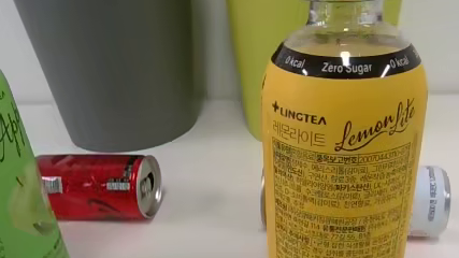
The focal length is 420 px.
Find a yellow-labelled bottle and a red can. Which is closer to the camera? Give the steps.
Yellow-labelled bottle: pixel (343, 115), depth ~ 13.6 cm
Red can: pixel (70, 187), depth ~ 34.0 cm
Comparison: 13.6 < 34.0
Answer: yellow-labelled bottle
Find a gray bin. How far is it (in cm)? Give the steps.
Location: (110, 22)
Edge pixels: (31, 37), (191, 29)
Size in the image = sqrt((191 - 31)**2 + (37 - 29)**2) = 160 px
True size ~ 16.3 cm
Depth = focal length * true size / size in the image = 420 * 16.3 / 160 = 42.8 cm
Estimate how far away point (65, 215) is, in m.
0.355
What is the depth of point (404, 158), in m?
0.150
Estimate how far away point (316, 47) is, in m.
0.140
